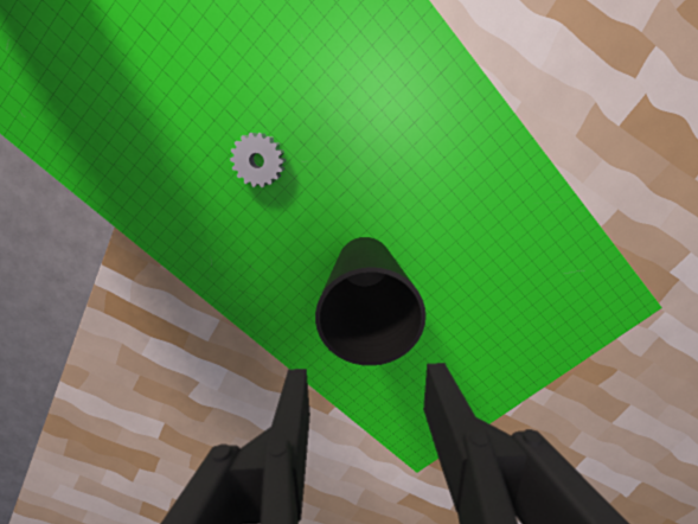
Prompt: Let me know the depth of the cup located at (x=369, y=306). (Unit: centimeters)
Response: Around 29.3 cm.

Prompt: So how far away from us is the gear located at (x=248, y=159) in this picture (centimeters)?
Response: Roughly 27.7 cm.

Prompt: Point (x=409, y=78): less than 20 cm from camera? Write 1 for yes and 0 for no.
Response: 0

